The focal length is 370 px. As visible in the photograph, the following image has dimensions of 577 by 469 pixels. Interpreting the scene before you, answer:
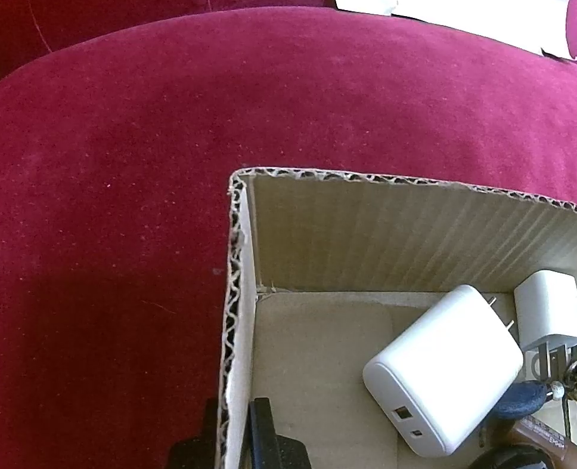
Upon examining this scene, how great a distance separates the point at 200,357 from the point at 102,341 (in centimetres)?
4.4

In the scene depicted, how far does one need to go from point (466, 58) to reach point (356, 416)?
0.30 metres

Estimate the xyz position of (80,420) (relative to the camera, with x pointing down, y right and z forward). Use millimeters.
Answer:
(71, -82, 113)

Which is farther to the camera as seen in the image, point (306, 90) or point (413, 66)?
point (413, 66)

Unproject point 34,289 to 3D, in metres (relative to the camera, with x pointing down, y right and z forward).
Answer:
(0.021, -0.122, 0.144)

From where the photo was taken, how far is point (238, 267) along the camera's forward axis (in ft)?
0.27

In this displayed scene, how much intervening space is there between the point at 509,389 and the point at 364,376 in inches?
2.39

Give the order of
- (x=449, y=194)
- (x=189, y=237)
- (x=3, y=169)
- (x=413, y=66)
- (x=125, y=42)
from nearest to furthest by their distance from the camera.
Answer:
(x=449, y=194) < (x=189, y=237) < (x=3, y=169) < (x=413, y=66) < (x=125, y=42)

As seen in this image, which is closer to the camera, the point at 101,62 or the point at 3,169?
the point at 3,169

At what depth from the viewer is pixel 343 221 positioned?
110mm

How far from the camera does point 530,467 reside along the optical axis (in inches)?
3.32

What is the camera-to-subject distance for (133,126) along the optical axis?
20.7cm

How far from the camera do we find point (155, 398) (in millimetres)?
121

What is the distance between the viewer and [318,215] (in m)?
0.11

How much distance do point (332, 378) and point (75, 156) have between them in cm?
19.1

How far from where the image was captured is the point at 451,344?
0.11 meters

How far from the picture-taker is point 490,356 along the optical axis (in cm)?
11.1

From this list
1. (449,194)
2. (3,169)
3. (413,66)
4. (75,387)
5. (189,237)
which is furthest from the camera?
(413,66)

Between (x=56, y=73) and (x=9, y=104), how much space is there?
51mm

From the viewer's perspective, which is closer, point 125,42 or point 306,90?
point 306,90

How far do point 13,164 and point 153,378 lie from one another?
185mm

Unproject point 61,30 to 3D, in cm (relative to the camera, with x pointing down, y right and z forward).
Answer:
(-24.6, -23.3, 30.6)

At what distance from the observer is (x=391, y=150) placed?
0.646 ft
